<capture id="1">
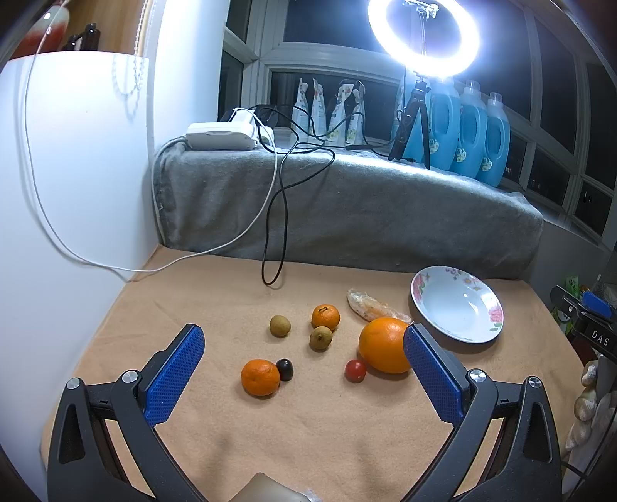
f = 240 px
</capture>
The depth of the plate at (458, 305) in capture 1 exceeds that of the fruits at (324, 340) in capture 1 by 7.3 cm.
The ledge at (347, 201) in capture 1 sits 35.9 cm from the camera.
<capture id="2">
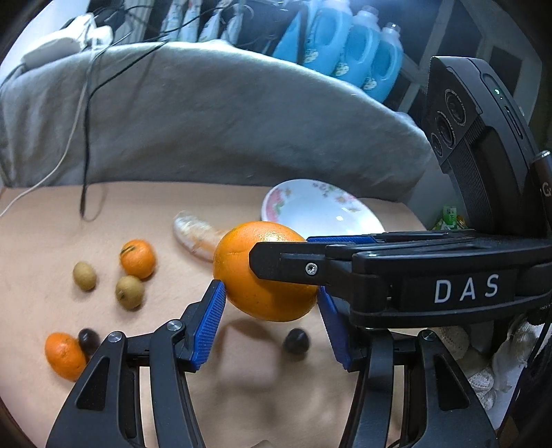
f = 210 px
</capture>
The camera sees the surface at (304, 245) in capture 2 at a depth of 8.7 cm.
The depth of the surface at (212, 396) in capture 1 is 20.4 cm.
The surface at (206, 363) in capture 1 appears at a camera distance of 23.9 cm.
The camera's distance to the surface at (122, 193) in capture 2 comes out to 22.4 cm.
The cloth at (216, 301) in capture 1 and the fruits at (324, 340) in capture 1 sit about 16.6 cm from each other.
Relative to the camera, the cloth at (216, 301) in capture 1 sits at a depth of 32.5 cm.
